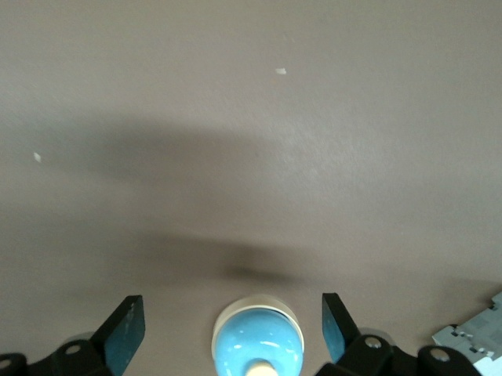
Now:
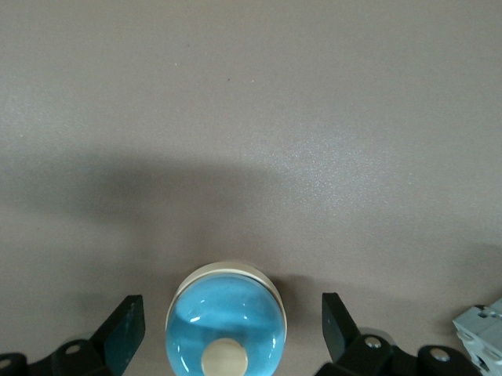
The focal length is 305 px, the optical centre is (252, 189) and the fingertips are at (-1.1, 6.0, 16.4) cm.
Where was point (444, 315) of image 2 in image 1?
[425, 332]
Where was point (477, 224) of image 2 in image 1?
[455, 263]
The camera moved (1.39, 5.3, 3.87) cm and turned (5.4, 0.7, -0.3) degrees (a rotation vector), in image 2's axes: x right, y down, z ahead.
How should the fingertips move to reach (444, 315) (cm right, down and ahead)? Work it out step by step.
Same point in image 1: (425, 332)
Lens distortion: small
Corrected for the turn = (425, 332) rotated by (-5.4, -0.7, 0.3) degrees = (428, 369)
Parallax in y = 369 - 315 = 54 px
Pixels from centre = 369 - 189 = 180 px
Depth = (focal length · move down - pixels from centre · move ahead) / parallax = (305 · 5.3 - 180 · 3.87) / 54 = (1616.5 - 696.6) / 54 = 919.9 / 54 = 17.0 cm
Right of the camera ≈ 10.8 cm
Down from the camera ≈ 7.2 cm
From the fingertips = (right, down, depth) - fingertips = (10.8, 7.2, 17.0) - (-1.1, 6.0, 16.4) = (11.9, 1.2, 0.6) cm
Between the fingers? no
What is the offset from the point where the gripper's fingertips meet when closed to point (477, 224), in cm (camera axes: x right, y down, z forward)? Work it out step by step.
Same point in image 1: (455, 263)
Lens distortion: small
Corrected for the turn = (455, 263) rotated by (-5.4, -0.7, 0.3) degrees = (455, 295)
Parallax in y = 295 - 224 = 71 px
Pixels from centre = 295 - 189 = 106 px
Depth = (focal length · move down - pixels from centre · move ahead) / parallax = (305 · 5.3 - 106 · 3.87) / 71 = (1616.5 - 410.22) / 71 = 1206.28 / 71 = 17.0 cm
Right of the camera ≈ 12.7 cm
Down from the camera ≈ 2.0 cm
From the fingertips = (right, down, depth) - fingertips = (12.7, 2.0, 17.0) - (-1.1, 6.0, 16.4) = (13.8, -4.0, 0.6) cm
Between the fingers? no
